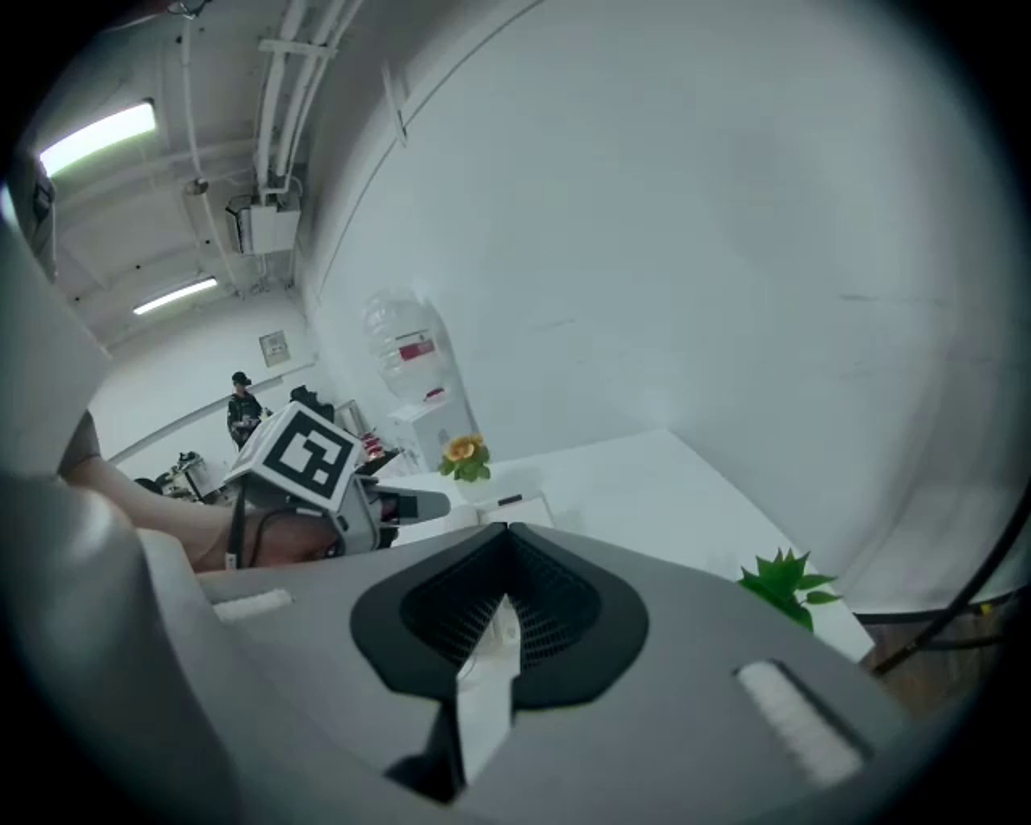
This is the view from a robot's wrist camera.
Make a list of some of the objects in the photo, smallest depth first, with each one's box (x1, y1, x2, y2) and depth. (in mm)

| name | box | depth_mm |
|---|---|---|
| open white book | [393, 495, 554, 546] | 343 |
| green leafy plant | [438, 433, 491, 482] | 440 |
| yellow flower | [445, 435, 477, 462] | 455 |
| clear plastic water bottle | [364, 288, 451, 403] | 915 |

